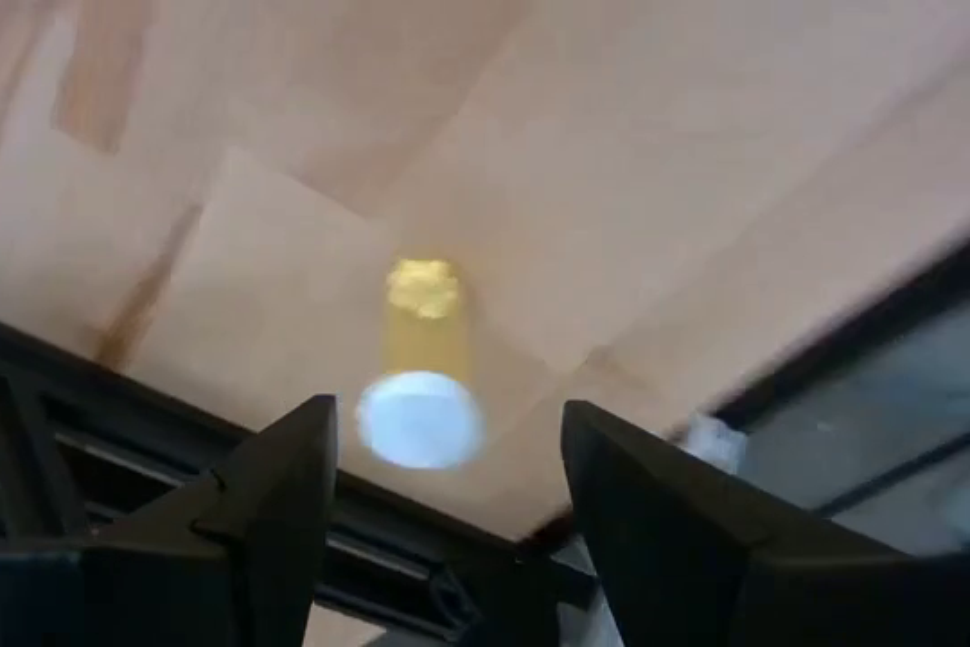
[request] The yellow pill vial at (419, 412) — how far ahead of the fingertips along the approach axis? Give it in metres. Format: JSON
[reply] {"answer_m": 0.026}
